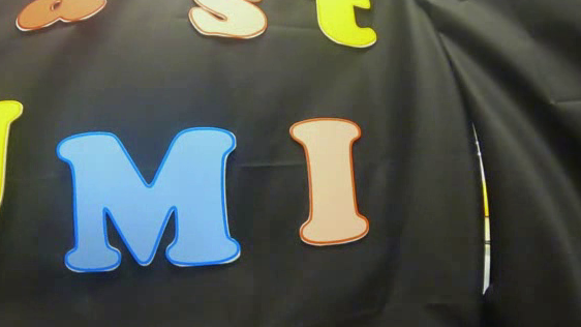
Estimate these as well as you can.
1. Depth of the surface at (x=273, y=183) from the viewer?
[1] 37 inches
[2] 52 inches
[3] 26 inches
3
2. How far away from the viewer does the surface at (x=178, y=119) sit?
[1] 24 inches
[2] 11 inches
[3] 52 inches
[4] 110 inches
1
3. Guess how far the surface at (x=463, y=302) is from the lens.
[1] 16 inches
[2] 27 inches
2
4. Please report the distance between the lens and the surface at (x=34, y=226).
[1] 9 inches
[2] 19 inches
2
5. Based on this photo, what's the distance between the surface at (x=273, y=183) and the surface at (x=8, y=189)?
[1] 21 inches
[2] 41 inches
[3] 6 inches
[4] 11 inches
1
